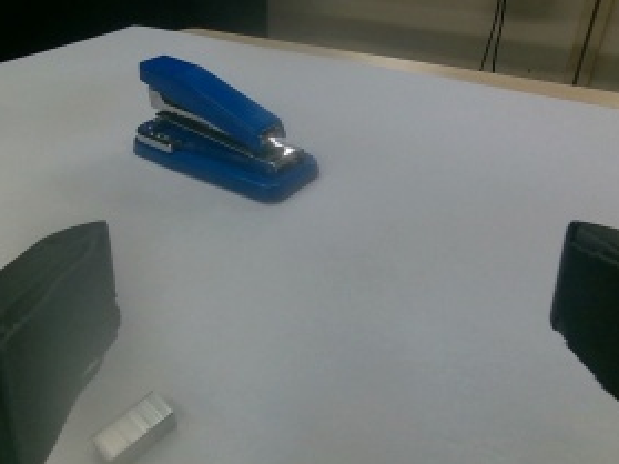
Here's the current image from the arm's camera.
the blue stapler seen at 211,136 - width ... 2.3 inches.
